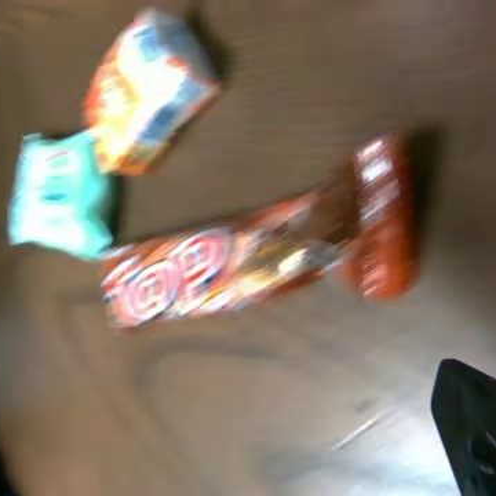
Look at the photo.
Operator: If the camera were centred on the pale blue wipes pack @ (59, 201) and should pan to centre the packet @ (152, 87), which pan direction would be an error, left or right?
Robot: Left.
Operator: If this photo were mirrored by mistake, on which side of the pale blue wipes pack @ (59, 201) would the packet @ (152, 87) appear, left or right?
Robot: Left.
